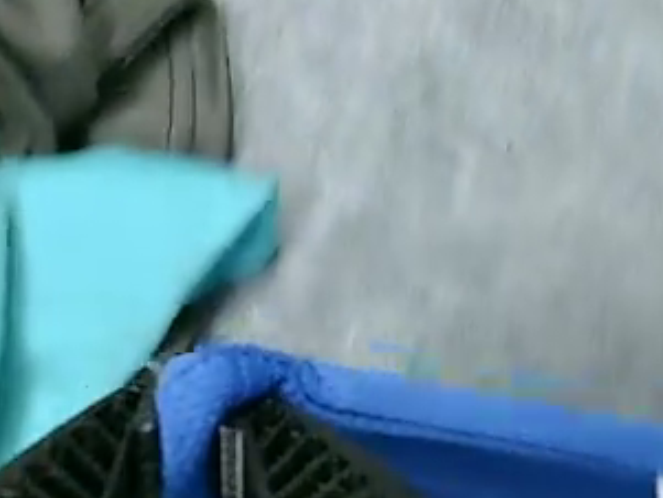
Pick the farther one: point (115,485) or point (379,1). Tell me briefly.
My answer is point (379,1).

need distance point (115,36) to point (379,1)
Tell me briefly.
Around 8.2 centimetres.

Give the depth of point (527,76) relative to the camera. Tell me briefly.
Around 31.4 centimetres.

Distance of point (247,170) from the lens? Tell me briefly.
I'd estimate 29.6 centimetres.

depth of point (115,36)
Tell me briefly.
I'd estimate 29.5 centimetres.

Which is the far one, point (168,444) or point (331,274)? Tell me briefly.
It's point (331,274).

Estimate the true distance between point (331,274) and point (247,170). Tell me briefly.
Roughly 4.0 centimetres in a straight line.

